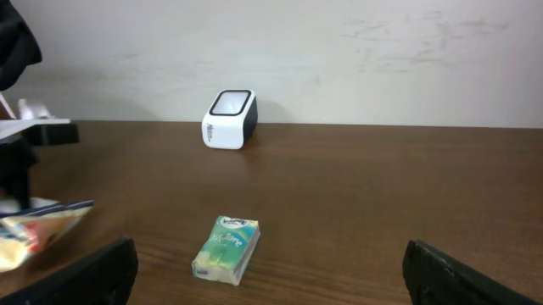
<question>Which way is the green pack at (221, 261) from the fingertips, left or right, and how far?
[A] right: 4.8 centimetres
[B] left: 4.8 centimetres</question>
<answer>B</answer>
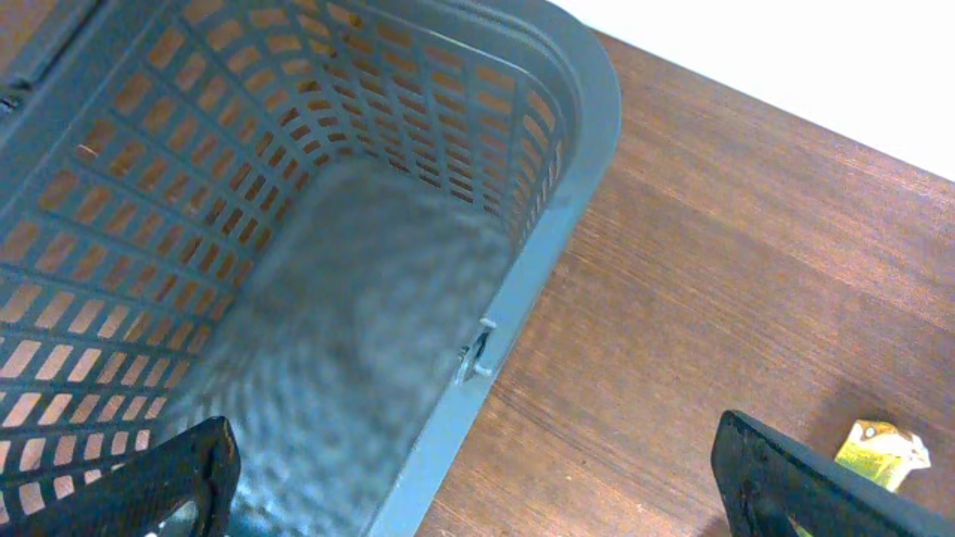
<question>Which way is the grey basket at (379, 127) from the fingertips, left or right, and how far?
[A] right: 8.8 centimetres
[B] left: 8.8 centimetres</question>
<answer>B</answer>
